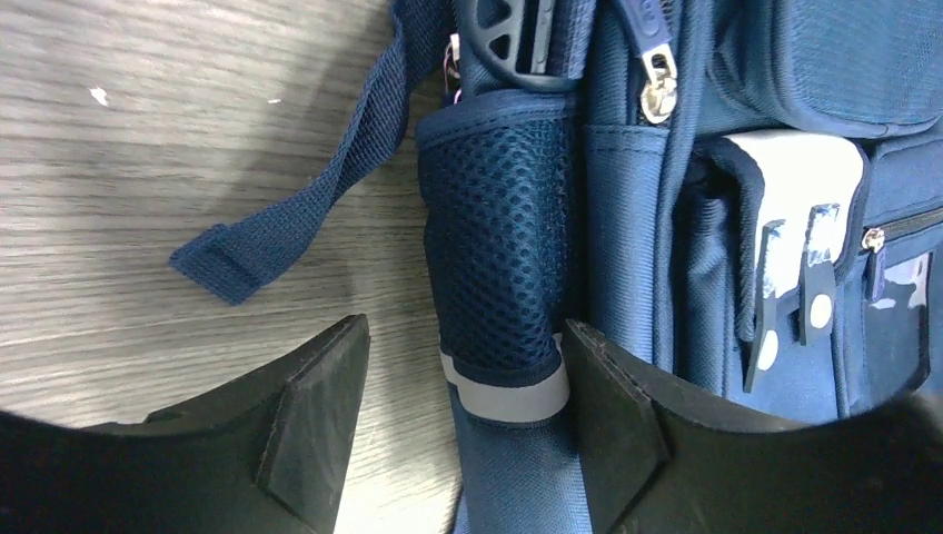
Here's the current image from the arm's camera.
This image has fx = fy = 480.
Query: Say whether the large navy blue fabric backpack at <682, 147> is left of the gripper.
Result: no
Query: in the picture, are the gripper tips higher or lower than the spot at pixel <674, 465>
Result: In the picture, the gripper tips appear higher than the spot at pixel <674, 465>.
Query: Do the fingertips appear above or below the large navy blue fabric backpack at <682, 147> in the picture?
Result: The fingertips appear below the large navy blue fabric backpack at <682, 147> in the picture.
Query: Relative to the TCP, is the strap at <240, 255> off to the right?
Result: no
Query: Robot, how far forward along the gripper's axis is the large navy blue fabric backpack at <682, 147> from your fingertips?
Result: Estimated 21 mm.
